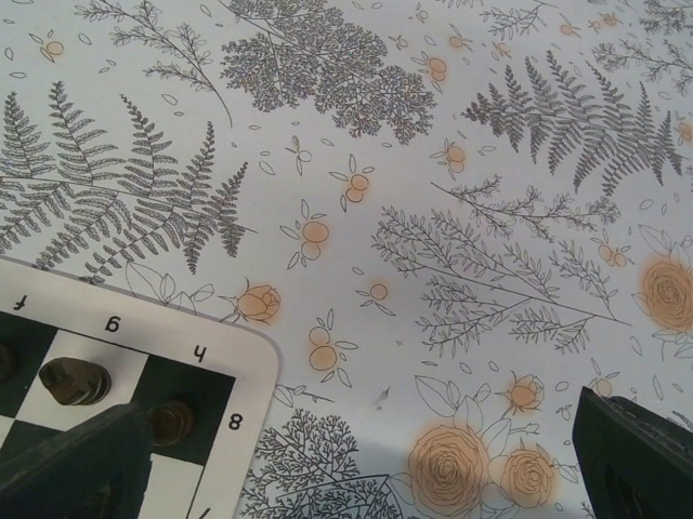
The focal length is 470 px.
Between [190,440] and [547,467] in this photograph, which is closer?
[190,440]

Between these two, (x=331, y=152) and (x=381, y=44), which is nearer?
(x=331, y=152)

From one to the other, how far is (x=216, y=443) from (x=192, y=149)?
137 mm

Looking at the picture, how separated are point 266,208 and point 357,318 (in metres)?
0.070

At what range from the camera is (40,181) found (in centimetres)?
21.1

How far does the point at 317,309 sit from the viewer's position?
0.220m

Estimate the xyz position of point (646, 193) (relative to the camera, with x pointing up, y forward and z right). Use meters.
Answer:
(0.042, 0.284, 0.189)

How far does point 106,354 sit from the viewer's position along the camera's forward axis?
0.195 meters

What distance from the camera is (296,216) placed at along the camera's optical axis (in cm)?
23.1

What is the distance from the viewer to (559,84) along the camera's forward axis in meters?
0.295

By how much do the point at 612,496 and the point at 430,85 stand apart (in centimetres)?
23.8

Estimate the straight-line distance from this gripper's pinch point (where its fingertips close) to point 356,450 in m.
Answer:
0.121

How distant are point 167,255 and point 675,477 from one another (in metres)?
0.199

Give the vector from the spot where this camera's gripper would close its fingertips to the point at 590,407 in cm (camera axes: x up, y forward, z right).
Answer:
(0.5, -0.4, 4.4)

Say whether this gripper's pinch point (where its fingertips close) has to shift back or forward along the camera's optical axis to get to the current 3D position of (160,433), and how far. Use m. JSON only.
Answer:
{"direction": "forward", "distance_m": 0.085}

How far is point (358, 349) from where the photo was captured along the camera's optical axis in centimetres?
21.9

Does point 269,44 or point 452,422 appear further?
point 269,44

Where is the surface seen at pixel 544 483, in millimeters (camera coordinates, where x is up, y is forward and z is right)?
(-108, 219, 95)

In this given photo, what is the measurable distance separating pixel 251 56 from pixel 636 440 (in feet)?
0.808

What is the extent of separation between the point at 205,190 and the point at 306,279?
65 millimetres

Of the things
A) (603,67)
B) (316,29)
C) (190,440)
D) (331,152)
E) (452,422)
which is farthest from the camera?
(603,67)

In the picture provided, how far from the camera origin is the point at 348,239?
23.4 centimetres

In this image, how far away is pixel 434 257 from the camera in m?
0.241

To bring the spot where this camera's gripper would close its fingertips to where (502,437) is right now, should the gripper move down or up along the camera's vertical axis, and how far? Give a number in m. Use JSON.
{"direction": "down", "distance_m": 0.051}

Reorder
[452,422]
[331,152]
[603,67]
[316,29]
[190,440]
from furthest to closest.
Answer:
[603,67] → [316,29] → [331,152] → [452,422] → [190,440]

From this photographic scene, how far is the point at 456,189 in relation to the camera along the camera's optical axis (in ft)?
0.838

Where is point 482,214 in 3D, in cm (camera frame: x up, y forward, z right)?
(2.5, 25.4, 7.5)
